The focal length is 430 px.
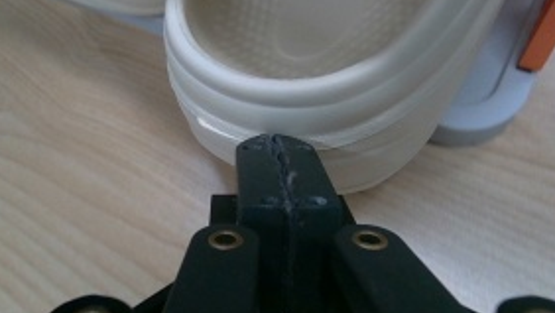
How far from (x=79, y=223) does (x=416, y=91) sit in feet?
0.429

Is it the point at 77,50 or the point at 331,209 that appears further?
the point at 77,50

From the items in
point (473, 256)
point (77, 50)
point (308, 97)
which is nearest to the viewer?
point (308, 97)

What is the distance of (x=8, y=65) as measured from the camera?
7.78 inches

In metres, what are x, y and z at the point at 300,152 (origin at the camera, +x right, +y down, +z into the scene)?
(0.005, -0.001, 0.093)

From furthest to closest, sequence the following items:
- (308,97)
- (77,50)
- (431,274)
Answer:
(77,50) > (308,97) > (431,274)

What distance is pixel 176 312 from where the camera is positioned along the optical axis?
0.055 meters

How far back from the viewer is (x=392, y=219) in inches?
5.87

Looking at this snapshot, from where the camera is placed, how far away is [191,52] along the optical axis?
96mm

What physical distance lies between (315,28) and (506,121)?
7.3 cm

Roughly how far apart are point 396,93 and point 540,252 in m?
0.083

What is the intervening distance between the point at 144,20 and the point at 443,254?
0.505ft

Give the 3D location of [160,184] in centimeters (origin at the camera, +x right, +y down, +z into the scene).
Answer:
(-4.6, 1.1, 16.4)

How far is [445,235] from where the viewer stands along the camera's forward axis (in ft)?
0.477

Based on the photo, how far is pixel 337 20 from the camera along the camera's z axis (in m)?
0.128

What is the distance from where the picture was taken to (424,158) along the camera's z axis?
157mm

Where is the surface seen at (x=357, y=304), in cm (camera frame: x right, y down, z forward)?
(1.2, 2.2, 6.4)

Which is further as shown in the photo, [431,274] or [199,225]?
[199,225]

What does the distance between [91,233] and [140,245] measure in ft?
0.070

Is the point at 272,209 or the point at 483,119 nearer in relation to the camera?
the point at 272,209

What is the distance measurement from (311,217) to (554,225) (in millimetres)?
106

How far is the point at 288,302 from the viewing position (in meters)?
0.079

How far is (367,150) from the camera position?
109 mm
